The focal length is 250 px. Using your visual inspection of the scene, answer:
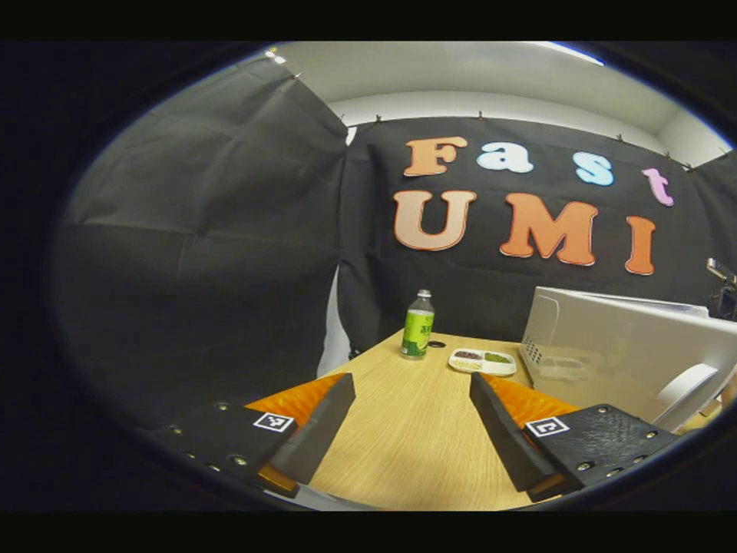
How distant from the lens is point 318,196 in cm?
98.1

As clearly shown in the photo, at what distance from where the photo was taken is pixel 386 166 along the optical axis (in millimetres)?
1037

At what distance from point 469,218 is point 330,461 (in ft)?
3.03

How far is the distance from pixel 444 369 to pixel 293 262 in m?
0.66

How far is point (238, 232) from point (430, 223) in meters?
0.70

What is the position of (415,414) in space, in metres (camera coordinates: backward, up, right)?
(-0.331, -0.250, 0.066)

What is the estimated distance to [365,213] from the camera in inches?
43.17

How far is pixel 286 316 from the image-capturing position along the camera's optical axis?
887 millimetres

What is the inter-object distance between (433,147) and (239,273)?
3.120 feet

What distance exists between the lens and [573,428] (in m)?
0.05

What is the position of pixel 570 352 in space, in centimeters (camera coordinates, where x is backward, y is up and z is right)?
(-28.1, -14.4, 32.4)

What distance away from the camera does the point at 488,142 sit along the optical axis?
0.81 metres

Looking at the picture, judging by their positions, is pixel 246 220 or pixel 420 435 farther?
pixel 246 220

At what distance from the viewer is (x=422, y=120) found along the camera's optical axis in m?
0.95

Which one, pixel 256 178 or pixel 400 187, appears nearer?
pixel 256 178

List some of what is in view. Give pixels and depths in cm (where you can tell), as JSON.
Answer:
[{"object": "green-labelled bottle", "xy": [418, 326], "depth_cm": 54.5}, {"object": "microwave door", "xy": [632, 361]}, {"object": "small divided tray", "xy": [483, 361], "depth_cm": 53.4}]

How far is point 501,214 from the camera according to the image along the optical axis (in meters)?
0.79

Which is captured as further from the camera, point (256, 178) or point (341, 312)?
point (341, 312)
